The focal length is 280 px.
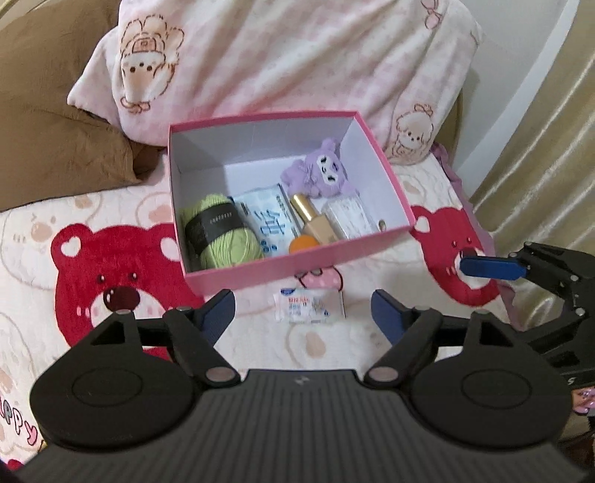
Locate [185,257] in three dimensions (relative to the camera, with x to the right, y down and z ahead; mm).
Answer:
(-117, 29, 267)

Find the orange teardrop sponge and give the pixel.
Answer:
[304, 244]

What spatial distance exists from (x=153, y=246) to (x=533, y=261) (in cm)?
42.4

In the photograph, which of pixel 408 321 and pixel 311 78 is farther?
pixel 311 78

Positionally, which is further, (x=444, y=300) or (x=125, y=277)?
(x=444, y=300)

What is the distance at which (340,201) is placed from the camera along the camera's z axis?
16.78 inches

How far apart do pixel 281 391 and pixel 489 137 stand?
3.662ft

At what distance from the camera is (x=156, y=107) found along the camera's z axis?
0.32m

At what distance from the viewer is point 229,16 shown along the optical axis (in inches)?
10.64

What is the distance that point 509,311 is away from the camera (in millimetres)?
413

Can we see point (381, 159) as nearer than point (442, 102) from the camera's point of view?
Yes

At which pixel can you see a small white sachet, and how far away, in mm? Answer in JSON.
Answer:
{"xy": [303, 307], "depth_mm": 341}

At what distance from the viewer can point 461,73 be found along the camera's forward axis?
411 millimetres

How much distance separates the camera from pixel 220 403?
5.0 centimetres

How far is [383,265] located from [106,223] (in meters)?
0.42

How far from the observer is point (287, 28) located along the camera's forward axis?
314 mm

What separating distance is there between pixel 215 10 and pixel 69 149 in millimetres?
285

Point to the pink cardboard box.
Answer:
[298, 266]

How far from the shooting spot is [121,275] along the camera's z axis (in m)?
0.31

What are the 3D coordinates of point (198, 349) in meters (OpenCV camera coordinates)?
(-0.029, 0.035, 0.070)
